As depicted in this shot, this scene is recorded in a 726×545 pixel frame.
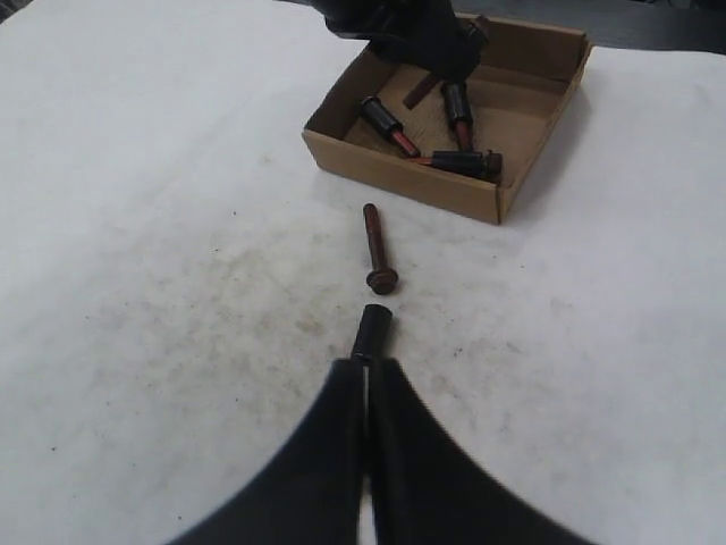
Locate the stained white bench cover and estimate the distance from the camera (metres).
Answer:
(171, 227), 0.431 metres

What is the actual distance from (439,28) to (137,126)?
12.52 inches

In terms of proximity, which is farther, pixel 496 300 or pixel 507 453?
pixel 496 300

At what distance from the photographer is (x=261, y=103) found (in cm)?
49.4

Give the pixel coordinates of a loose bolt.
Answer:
(374, 245)

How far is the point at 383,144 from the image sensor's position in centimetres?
43.1

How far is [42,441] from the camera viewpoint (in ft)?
1.15

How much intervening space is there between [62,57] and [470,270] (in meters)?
0.52

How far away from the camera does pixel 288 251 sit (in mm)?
395

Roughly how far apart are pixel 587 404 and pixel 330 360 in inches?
5.73

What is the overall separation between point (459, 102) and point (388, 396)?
355mm

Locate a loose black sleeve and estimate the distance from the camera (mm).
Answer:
(373,329), 329 mm

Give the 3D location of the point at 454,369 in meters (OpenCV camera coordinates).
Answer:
(0.052, 0.071, 0.320)

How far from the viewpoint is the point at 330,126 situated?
0.43 meters

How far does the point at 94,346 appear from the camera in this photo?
15.07 inches

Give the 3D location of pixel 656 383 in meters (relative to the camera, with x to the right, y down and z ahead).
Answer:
(0.153, 0.072, 0.294)

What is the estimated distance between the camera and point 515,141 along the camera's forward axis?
406mm

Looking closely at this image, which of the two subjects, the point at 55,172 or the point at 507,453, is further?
the point at 55,172

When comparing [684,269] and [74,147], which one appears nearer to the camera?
[684,269]

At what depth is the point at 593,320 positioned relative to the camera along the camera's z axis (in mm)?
319
